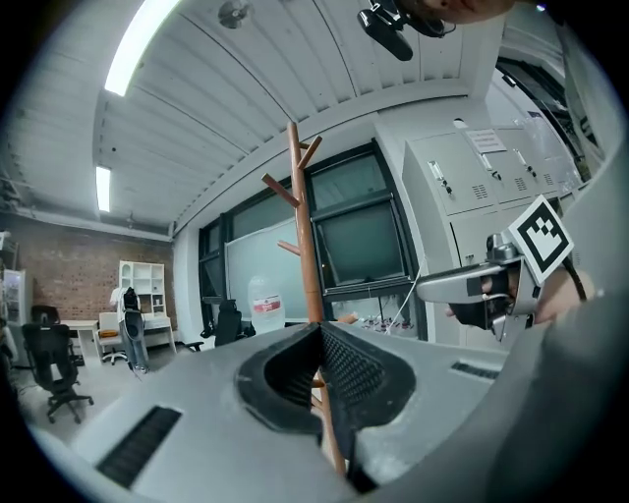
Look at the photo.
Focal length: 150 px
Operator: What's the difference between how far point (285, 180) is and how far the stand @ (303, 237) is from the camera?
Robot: Around 5.3 ft deeper.
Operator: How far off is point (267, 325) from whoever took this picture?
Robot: Around 3.3 ft.
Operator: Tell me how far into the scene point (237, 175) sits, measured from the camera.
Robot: Its depth is about 5.9 ft.
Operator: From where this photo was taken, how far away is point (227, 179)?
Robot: Roughly 6.2 ft.
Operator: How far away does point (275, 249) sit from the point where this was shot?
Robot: 6.2 ft or so.
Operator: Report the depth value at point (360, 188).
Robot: The camera is 5.3 ft from point (360, 188).
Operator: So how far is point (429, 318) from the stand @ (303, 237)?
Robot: Roughly 4.2 ft in a straight line.
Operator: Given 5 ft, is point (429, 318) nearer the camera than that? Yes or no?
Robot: yes
